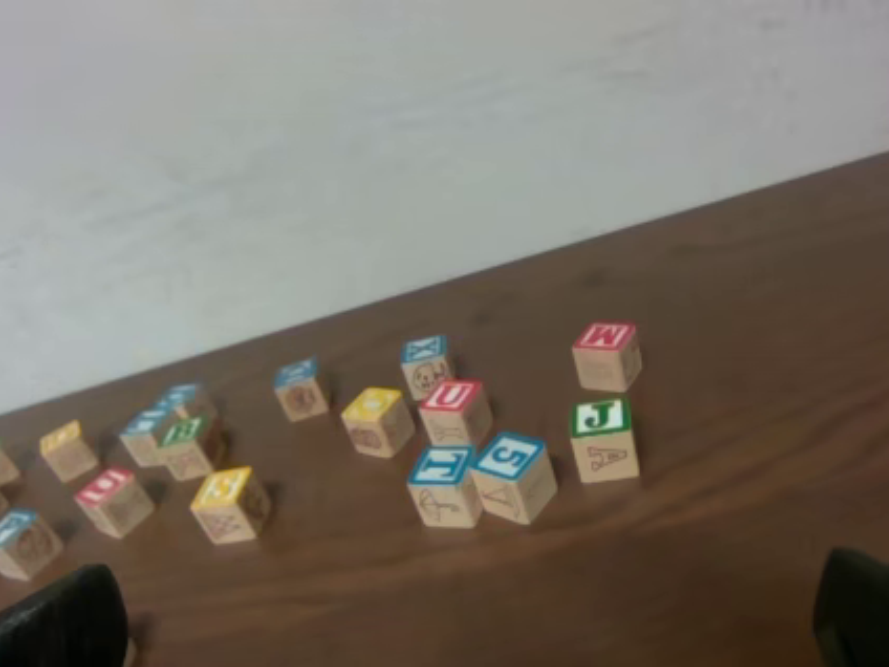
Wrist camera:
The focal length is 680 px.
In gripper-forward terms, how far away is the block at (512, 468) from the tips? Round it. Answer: roughly 0.21 m
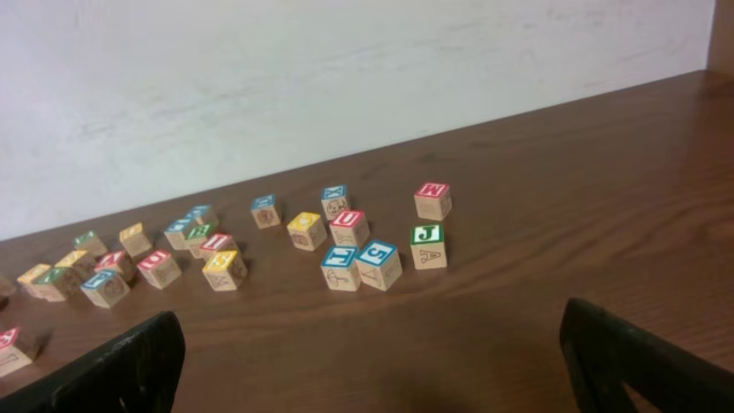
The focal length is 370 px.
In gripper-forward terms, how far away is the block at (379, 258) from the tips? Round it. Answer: roughly 0.21 m
